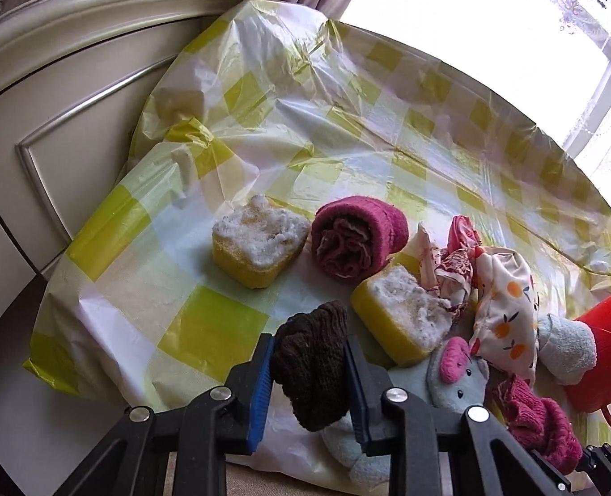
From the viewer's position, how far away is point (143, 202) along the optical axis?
0.497ft

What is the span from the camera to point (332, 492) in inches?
4.49

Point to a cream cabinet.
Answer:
(65, 97)

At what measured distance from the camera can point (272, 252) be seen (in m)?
0.182

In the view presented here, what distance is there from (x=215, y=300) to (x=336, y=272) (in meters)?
0.089

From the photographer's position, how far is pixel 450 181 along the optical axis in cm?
38.2

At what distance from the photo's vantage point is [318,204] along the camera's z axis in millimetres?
267

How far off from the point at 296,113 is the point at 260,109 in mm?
53

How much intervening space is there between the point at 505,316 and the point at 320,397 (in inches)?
5.98

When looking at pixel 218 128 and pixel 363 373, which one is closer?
pixel 363 373

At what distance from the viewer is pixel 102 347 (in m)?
0.109

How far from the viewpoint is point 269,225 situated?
0.651ft

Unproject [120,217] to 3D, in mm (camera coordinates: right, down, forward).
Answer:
(-111, -21, 138)

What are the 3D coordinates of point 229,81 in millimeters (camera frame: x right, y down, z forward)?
(-74, -165, 229)

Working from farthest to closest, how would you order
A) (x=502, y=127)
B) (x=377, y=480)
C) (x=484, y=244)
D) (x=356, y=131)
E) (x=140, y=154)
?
(x=502, y=127) → (x=356, y=131) → (x=484, y=244) → (x=140, y=154) → (x=377, y=480)

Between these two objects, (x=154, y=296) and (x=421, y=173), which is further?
(x=421, y=173)

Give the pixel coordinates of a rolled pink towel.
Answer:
[356,240]

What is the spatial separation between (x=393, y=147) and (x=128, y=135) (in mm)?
351

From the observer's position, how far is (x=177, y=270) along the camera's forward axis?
6.88 inches
